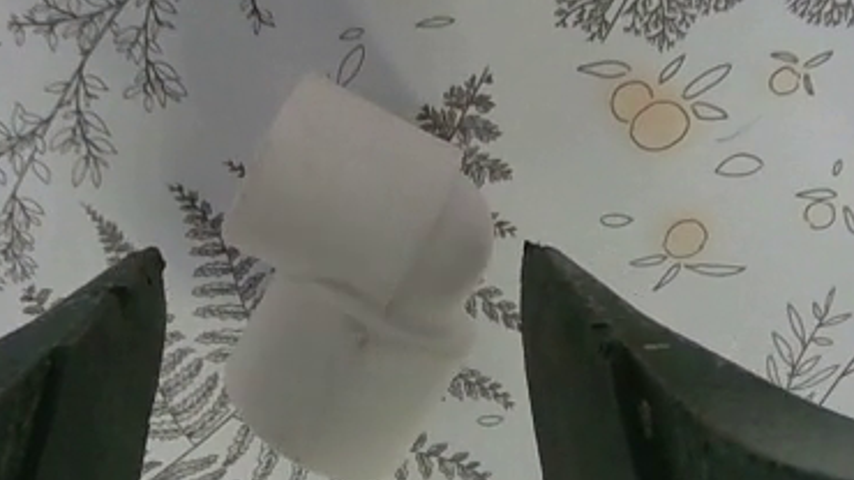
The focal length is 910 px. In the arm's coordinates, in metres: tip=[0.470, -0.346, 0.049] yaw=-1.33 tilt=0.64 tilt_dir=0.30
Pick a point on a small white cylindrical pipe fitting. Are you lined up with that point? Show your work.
Small white cylindrical pipe fitting: pixel (351, 275)
Spot straight below the gripper: (340, 269)
Error right in the picture ≈ 0.002 m
Error up in the picture ≈ 0.000 m
Picture right, in the arm's axes = (cos(yaw), sin(yaw)) = (cos(-1.33), sin(-1.33)) = (0.238, -0.971)
Picture up, in the arm's axes = (-sin(yaw), cos(yaw)) = (0.971, 0.238)
Move = error right · picture right + error up · picture up = 0.002 · (0.238, -0.971) + 0.000 · (0.971, 0.238) = (0.000, -0.002) m
Target = tip + move = (0.470, -0.346) + (0.000, -0.002) = (0.470, -0.348) m
Distance to move = √(0.000² + (-0.002)²) = 0.002 m
Lined up (within 0.02 m)? 0.002 < 0.02, so yes
